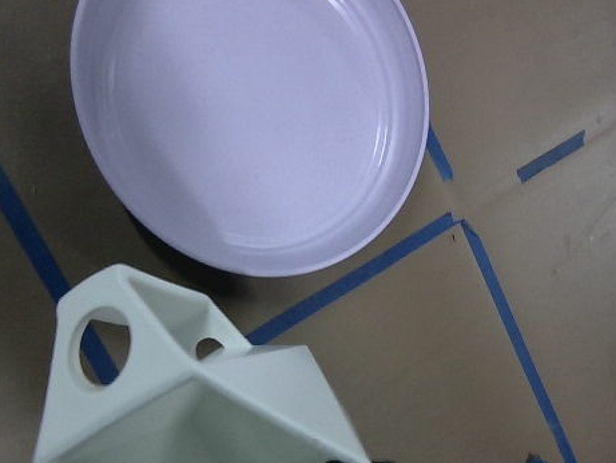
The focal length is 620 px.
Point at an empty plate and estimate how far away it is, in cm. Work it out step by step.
Position in the image: (249, 103)
Edge pixels: (76, 112), (429, 112)
Size in pixels = 429 - 76 = 353 px
Physical size ≈ 19.5 cm
Depth = focal length · physical size / size in pixels = 620 · 19.5 / 353 = 34.2 cm
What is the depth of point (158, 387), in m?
0.169
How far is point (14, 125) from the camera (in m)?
0.296
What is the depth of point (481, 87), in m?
0.418
